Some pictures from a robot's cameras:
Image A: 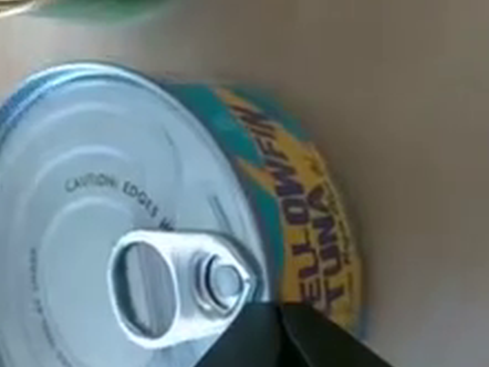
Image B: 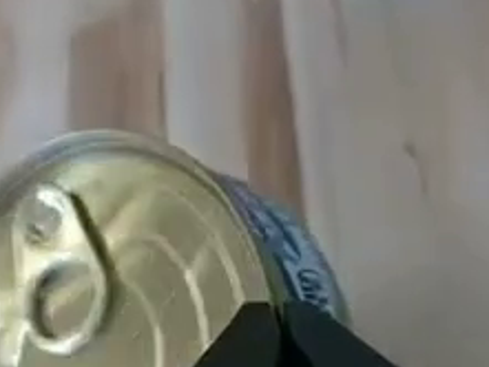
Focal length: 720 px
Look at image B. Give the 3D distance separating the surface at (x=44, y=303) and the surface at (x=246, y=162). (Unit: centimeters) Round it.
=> Approximately 9 cm.
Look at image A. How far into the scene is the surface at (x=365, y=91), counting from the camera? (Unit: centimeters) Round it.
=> It's roughly 13 cm from the lens.
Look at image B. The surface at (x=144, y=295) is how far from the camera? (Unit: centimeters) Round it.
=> Its depth is about 12 cm.
